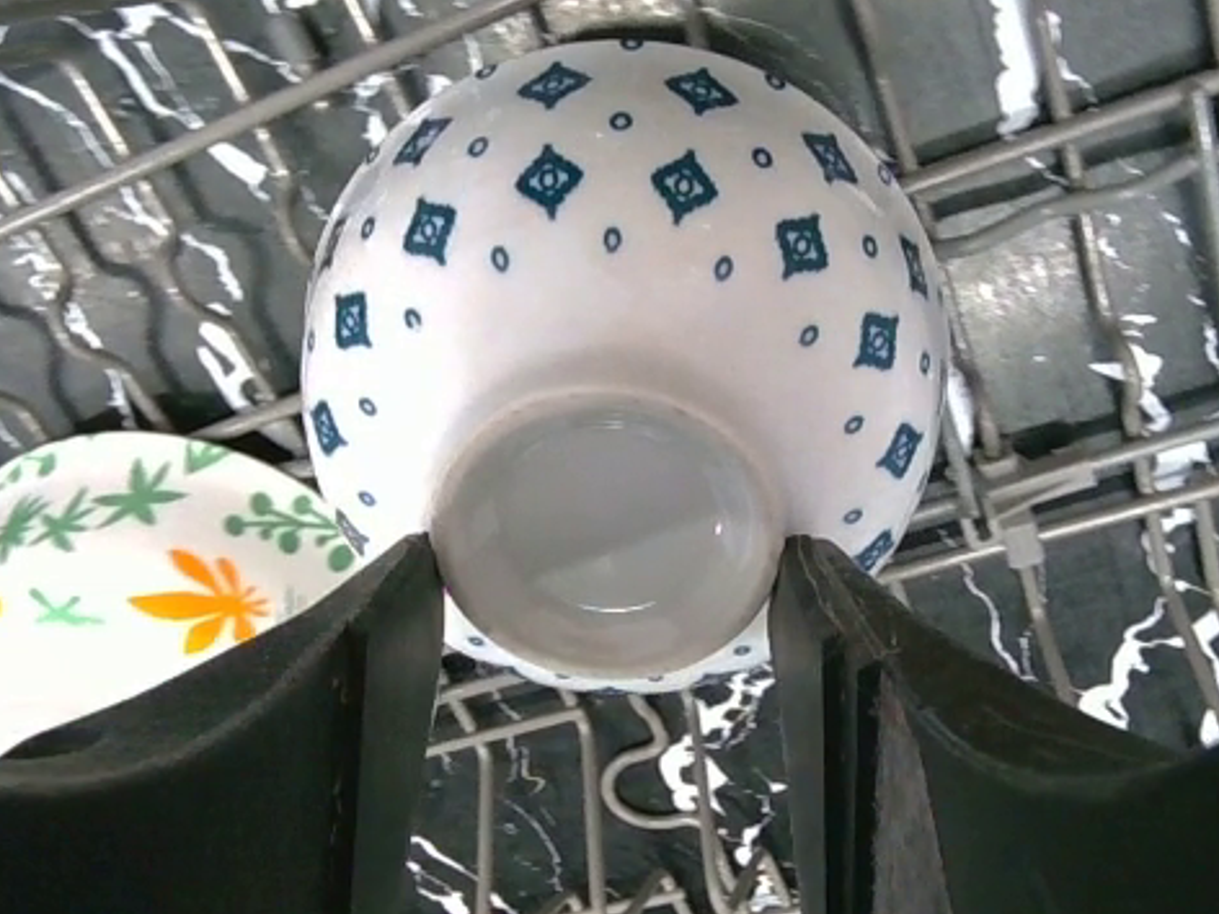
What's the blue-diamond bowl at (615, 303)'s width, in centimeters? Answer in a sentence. From the image, the width of the blue-diamond bowl at (615, 303) is estimated at 10.2 cm.
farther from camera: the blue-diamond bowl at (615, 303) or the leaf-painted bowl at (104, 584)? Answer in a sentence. Of the blue-diamond bowl at (615, 303) and the leaf-painted bowl at (104, 584), the one with the larger depth is the leaf-painted bowl.
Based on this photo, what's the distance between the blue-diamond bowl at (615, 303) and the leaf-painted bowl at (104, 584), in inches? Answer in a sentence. The blue-diamond bowl at (615, 303) and the leaf-painted bowl at (104, 584) are 5.2 in apart.
